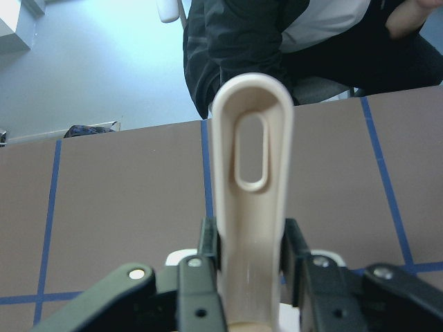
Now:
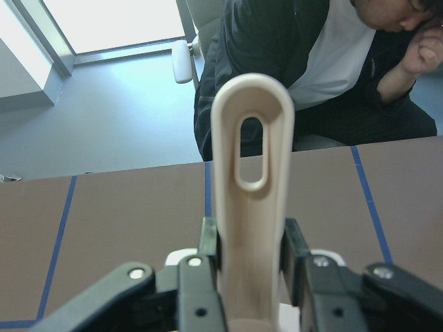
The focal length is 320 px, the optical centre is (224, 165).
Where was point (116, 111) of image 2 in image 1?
[98, 53]
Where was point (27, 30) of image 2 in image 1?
out of view
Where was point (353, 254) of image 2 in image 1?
[361, 218]
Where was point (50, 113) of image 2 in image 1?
[27, 59]
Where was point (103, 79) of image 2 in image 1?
[80, 17]
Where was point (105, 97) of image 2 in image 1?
[84, 38]
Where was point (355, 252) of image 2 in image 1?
[364, 215]
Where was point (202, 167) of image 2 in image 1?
[198, 125]
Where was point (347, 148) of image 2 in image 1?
[356, 100]
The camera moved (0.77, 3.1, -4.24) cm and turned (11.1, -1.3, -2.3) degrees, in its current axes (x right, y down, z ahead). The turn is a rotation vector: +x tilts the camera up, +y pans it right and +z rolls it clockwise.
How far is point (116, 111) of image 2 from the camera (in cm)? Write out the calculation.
Match in image 1: (98, 53)
Lens distortion: small
Corrected for the turn = (98, 53) rotated by (-11.1, 1.3, 2.3) degrees = (115, 115)
Shift in y = 115 - 111 = 4 px, too small to triangulate
Depth ~ 169.8 cm
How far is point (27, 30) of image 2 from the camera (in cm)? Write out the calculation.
Match in image 1: out of view, so can't triangulate
Depth ~ 164.1 cm
